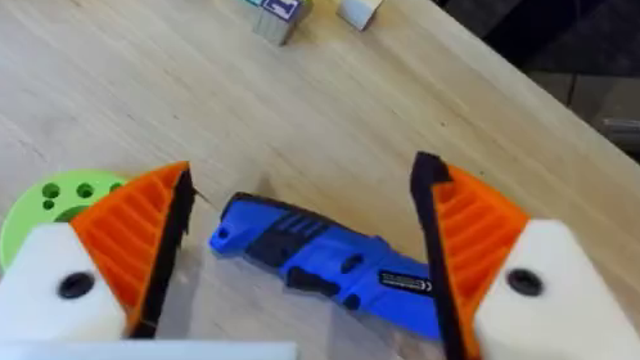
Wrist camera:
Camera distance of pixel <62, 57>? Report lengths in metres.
Roughly 0.33 m.

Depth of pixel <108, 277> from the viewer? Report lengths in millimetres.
Roughly 119 mm.

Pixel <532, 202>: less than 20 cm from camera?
No.

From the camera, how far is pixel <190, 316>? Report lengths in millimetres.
Roughly 290 mm.

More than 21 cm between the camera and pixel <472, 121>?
Yes.

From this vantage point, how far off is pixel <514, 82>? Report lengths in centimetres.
Roughly 48 cm.

